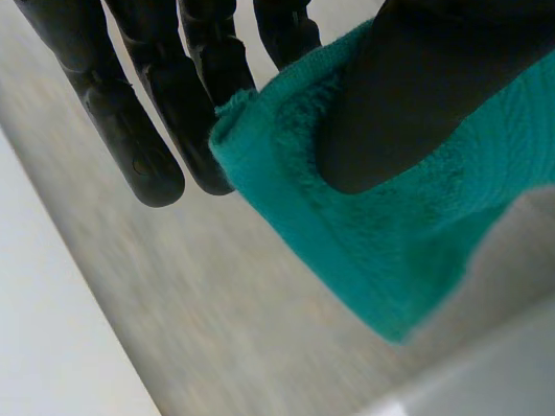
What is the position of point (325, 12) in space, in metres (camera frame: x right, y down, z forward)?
(0.068, -0.278, 0.574)

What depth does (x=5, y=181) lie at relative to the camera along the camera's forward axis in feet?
1.736

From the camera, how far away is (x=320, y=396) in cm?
55.8

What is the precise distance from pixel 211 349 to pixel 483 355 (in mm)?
351

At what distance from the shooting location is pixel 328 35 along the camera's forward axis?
57.4 cm

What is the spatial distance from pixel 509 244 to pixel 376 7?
372 mm

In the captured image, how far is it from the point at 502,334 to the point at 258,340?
1.047 feet

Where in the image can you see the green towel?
(391, 248)

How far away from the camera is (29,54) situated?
1.939ft

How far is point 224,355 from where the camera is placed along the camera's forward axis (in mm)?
566

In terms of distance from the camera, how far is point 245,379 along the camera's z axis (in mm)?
564

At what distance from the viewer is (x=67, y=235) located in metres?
0.581

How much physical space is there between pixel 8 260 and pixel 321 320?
0.393 meters

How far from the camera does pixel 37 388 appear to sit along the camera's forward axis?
41.3cm

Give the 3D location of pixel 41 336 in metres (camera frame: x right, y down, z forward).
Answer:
(-0.262, 0.142, 0.447)
